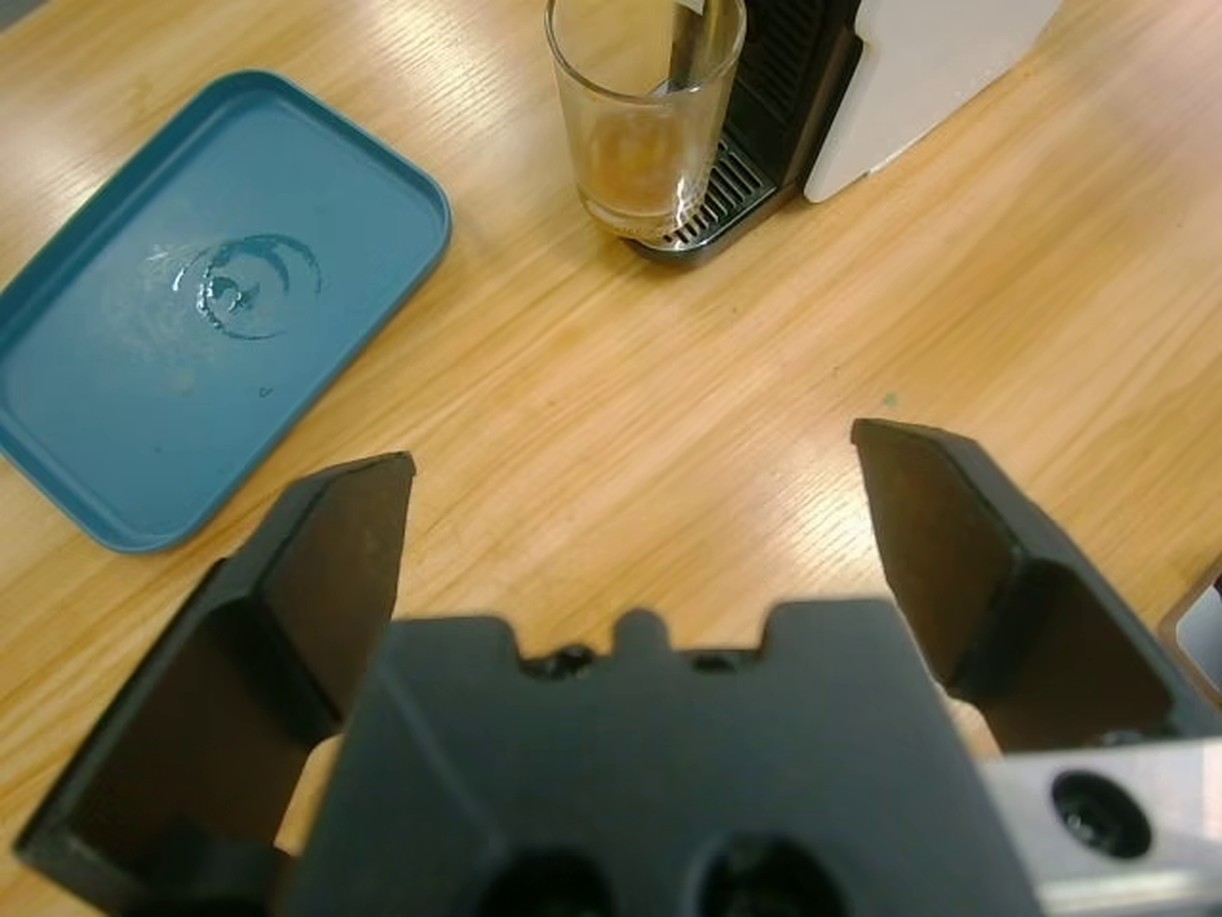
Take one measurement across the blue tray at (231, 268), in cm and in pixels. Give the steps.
True span ≈ 24.1 cm
Edge pixels: (36, 482), (354, 129)
Apparent span = sqrt((354 - 36)^2 + (482 - 129)^2) = 475 px
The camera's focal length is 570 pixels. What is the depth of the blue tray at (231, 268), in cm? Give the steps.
Depth = focal length * true span / apparent span = 570 * 24.1 / 475 = 28.9 cm
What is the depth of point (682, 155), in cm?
22.8
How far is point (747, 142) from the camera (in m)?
0.282
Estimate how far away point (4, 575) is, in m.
0.265
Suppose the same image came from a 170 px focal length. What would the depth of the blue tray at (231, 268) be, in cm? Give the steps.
Depth = focal length * true span / apparent span = 170 * 24.1 / 475 = 8.6 cm
